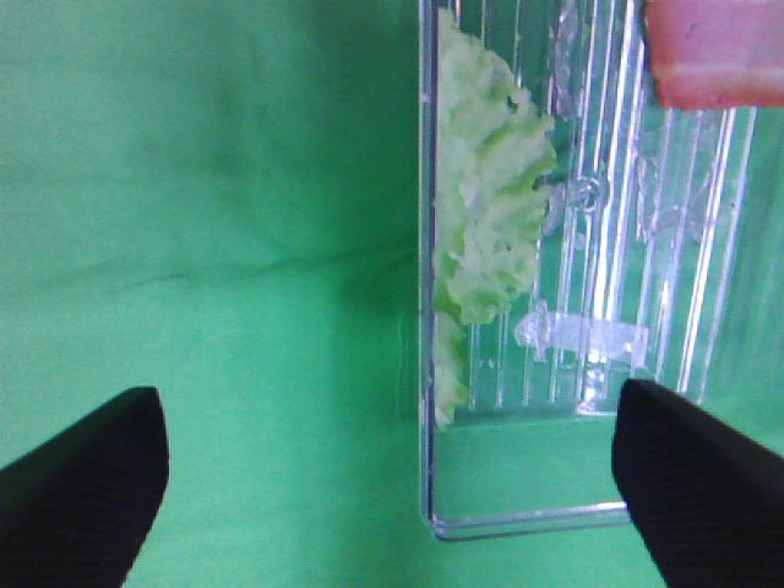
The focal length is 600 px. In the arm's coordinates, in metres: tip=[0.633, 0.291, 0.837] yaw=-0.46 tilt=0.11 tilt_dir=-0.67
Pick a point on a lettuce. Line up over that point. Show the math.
Lettuce: pixel (496, 152)
Where the gripper would land: (353, 246)
Error right in the image ~ 0.049 m
Error up in the image ~ 0.033 m
Image right, in the arm's axes = (cos(yaw), sin(yaw)) = (cos(-0.46), sin(-0.46)) = (0.896, -0.444)
Image up, in the arm's axes = (-sin(yaw), cos(yaw)) = (0.444, 0.896)
Move = error right * image right + error up * image up = 0.049 * (0.896, -0.444) + 0.033 * (0.444, 0.896) = (0.059, 0.008) m
Goal = tip + move = (0.633, 0.291) + (0.059, 0.008) = (0.692, 0.299) m
Length of the move = sqrt(0.059**2 + 0.008**2) = 0.060 m
Lined up before the move (within 0.02 m)? 0.060 >= 0.02, so no
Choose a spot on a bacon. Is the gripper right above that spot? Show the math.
Bacon: pixel (717, 49)
Where the gripper would land: (353, 246)
Error right in the image ~ 0.120 m
Error up in the image ~ 0.067 m
Image right, in the arm's axes = (cos(yaw), sin(yaw)) = (cos(-0.46), sin(-0.46)) = (0.896, -0.444)
Image up, in the arm's axes = (-sin(yaw), cos(yaw)) = (0.444, 0.896)
Move = error right * image right + error up * image up = 0.120 * (0.896, -0.444) + 0.067 * (0.444, 0.896) = (0.137, 0.007) m
Goal = tip + move = (0.633, 0.291) + (0.137, 0.007) = (0.770, 0.298) m
Length of the move = sqrt(0.137**2 + 0.007**2) = 0.137 m
Lined up (within 0.02 m)? 0.137 >= 0.02, so no
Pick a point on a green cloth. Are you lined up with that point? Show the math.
Green cloth: pixel (208, 158)
Where the gripper would land: (353, 246)
Error right in the image ~ -0.048 m
Error up in the image ~ 0.031 m
Image right, in the arm's axes = (cos(yaw), sin(yaw)) = (cos(-0.46), sin(-0.46)) = (0.896, -0.444)
Image up, in the arm's axes = (-sin(yaw), cos(yaw)) = (0.444, 0.896)
Move = error right * image right + error up * image up = -0.048 * (0.896, -0.444) + 0.031 * (0.444, 0.896) = (-0.029, 0.049) m
Goal = tip + move = (0.633, 0.291) + (-0.029, 0.049) = (0.604, 0.340) m
Length of the move = sqrt((-0.029)**2 + 0.049**2) = 0.057 m
Lined up (within 0.02 m)? 0.057 >= 0.02, so no
